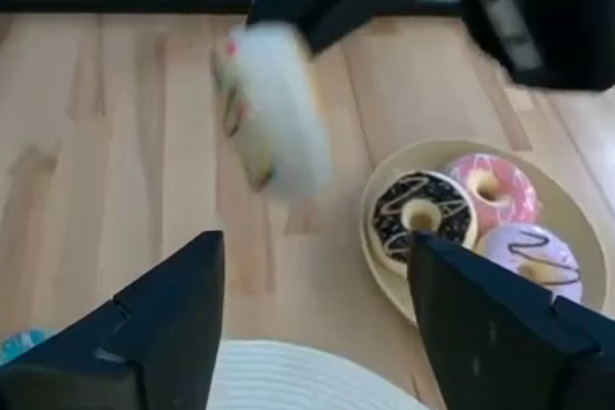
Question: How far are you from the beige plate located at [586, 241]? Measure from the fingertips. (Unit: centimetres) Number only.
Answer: 39.4

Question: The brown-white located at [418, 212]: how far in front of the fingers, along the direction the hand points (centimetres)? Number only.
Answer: 27.1

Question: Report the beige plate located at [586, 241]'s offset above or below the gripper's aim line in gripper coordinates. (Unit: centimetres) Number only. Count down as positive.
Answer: 14.6

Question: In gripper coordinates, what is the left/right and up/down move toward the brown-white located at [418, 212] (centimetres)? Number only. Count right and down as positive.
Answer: (9.7, 11.6)

